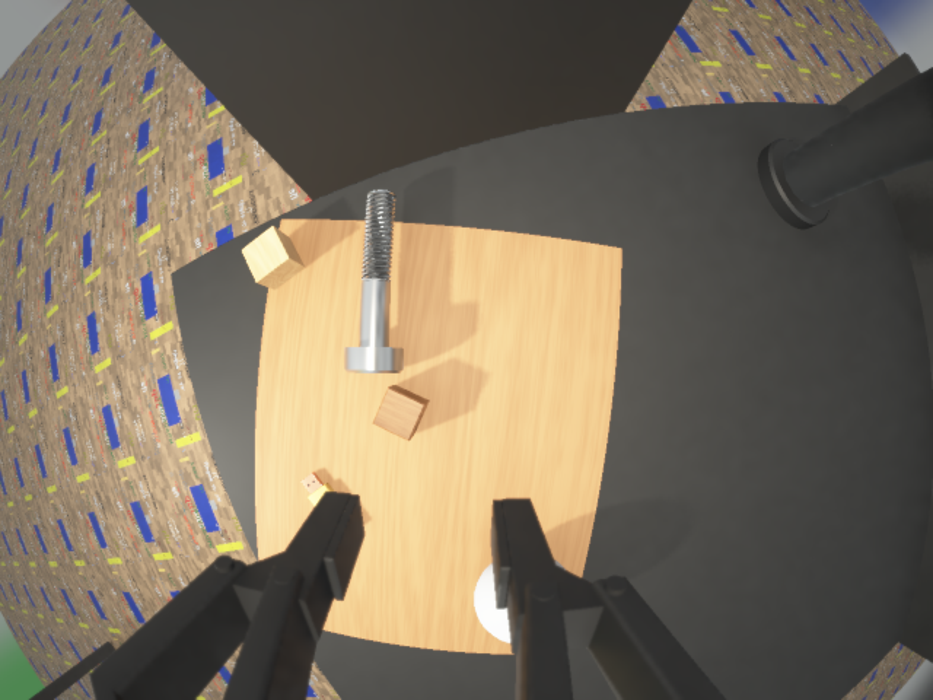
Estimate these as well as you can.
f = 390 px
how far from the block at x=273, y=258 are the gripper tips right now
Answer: Around 20.8 cm.
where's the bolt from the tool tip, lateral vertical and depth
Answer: Left 4.3 cm, up 5.0 cm and forward 14.8 cm.
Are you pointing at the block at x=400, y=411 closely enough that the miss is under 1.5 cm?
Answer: No.
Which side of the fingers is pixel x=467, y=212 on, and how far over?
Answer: Right 1.3 cm.
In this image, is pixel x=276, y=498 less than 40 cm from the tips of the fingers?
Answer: Yes.
